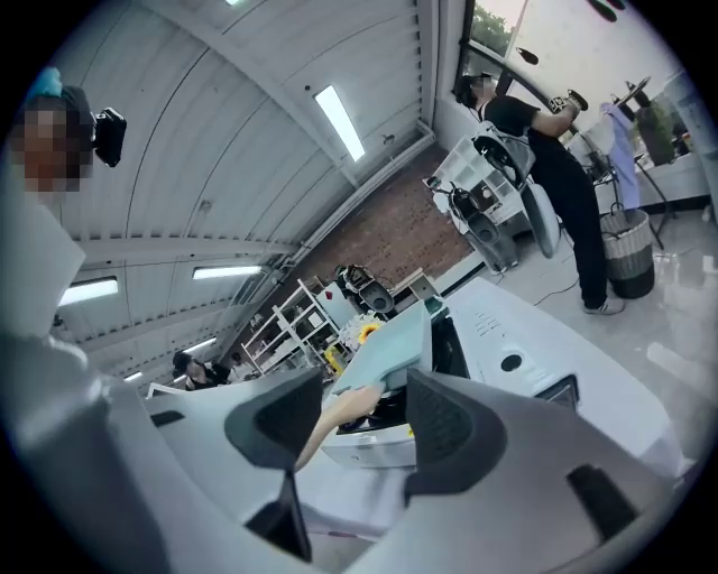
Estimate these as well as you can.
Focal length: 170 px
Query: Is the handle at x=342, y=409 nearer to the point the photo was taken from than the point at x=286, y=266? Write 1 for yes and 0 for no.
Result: 1
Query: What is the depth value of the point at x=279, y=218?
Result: roughly 2.68 m
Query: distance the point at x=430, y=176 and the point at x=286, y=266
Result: roughly 3.61 m
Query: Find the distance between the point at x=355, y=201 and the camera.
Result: roughly 3.09 m
